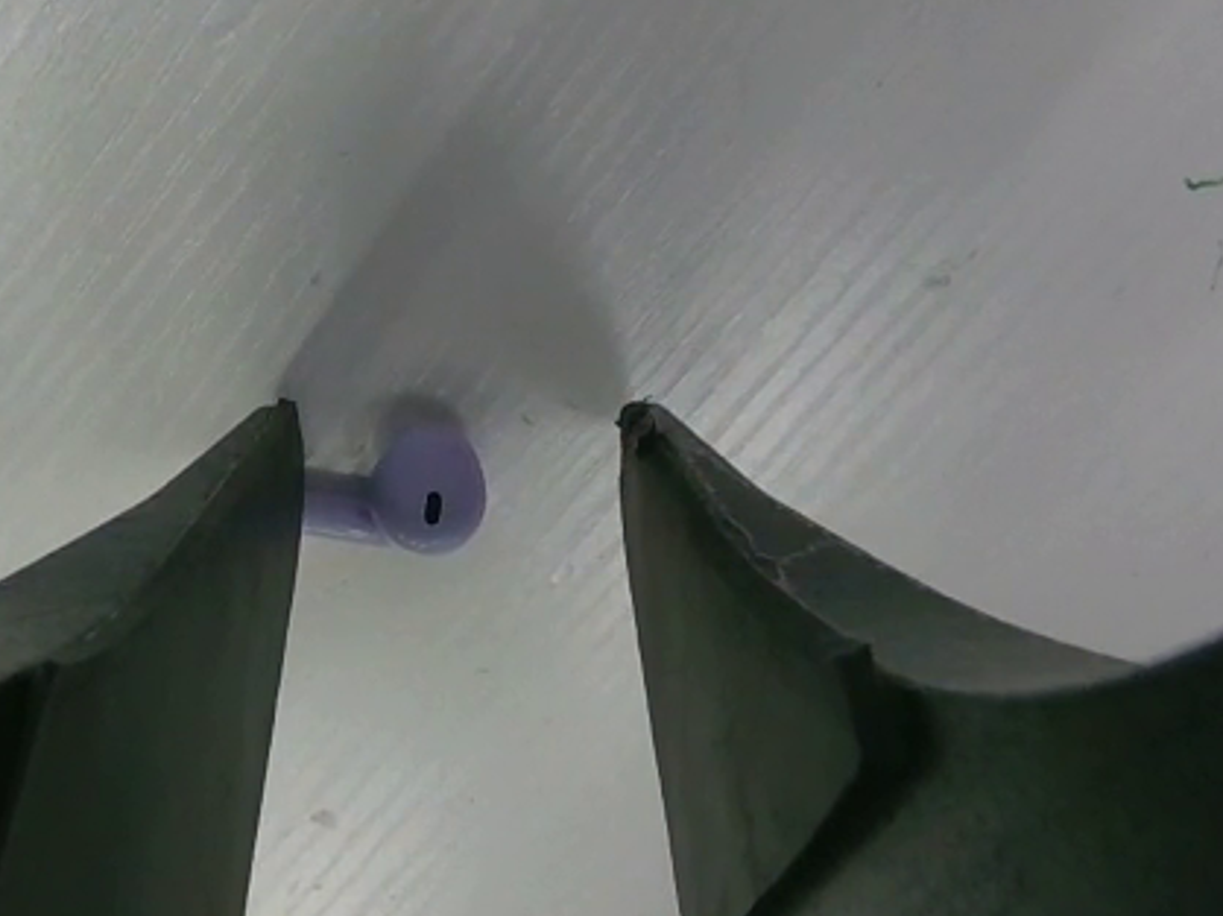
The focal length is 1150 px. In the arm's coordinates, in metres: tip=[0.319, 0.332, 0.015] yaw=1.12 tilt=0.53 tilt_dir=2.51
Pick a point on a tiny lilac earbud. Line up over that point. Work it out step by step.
Tiny lilac earbud: pixel (419, 498)
Going straight down, the gripper lands at: (457, 413)
Gap right in the image ≈ -0.006 m
Gap up in the image ≈ -0.011 m
Image right, in the arm's axes = (cos(yaw), sin(yaw)) = (cos(1.12), sin(1.12)) = (0.436, 0.900)
Image up, in the arm's axes = (-sin(yaw), cos(yaw)) = (-0.900, 0.436)
Move = gap right × image right + gap up × image up = -0.006 × (0.436, 0.900) + (-0.011) × (-0.900, 0.436) = (0.007, -0.010) m
New position = tip + move = (0.319, 0.332) + (0.007, -0.010) = (0.326, 0.322) m
Length of the move = √(0.007² + (-0.010)²) = 0.012 m
Already lined up (within 0.02 m)? 0.012 < 0.02, so yes
